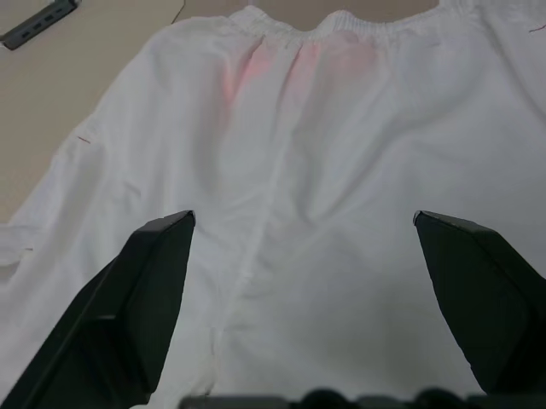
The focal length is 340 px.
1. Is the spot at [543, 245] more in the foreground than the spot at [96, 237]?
yes
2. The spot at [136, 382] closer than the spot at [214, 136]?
yes
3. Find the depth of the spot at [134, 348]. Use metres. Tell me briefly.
The distance between the lens and the spot at [134, 348] is 0.062 m.
